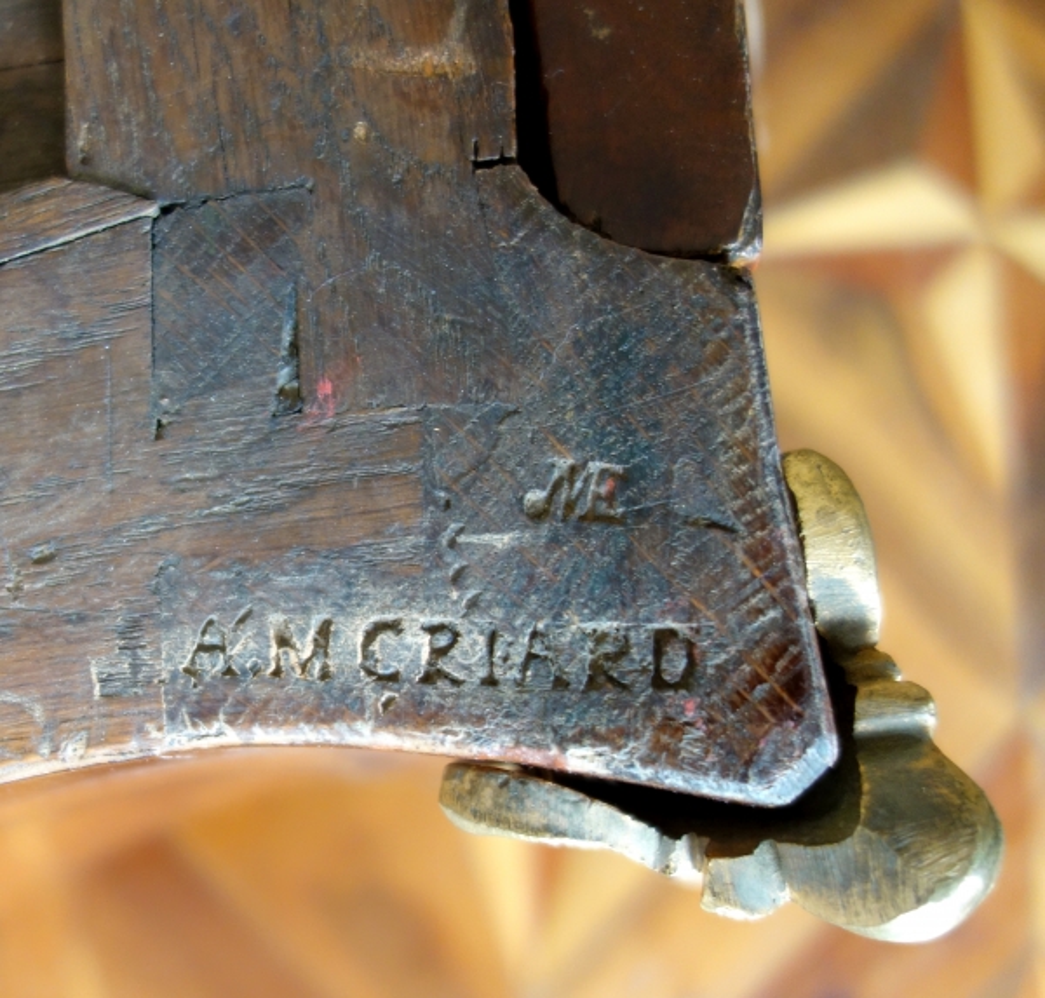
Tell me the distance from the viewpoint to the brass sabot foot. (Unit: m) 0.101
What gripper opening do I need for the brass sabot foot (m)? 0.035
